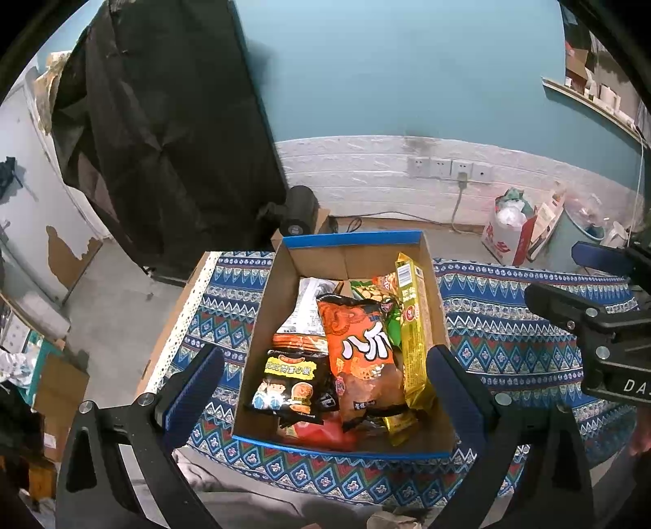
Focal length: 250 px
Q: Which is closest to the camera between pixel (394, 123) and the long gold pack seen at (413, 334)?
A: long gold pack seen at (413, 334)
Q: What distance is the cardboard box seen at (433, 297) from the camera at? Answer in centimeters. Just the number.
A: 28.8
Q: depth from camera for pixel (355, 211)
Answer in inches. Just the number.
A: 41.4
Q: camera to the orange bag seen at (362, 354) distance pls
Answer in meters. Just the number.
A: 0.260
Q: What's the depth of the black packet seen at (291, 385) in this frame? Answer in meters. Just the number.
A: 0.252
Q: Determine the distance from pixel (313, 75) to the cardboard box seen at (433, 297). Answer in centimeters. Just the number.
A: 78.1
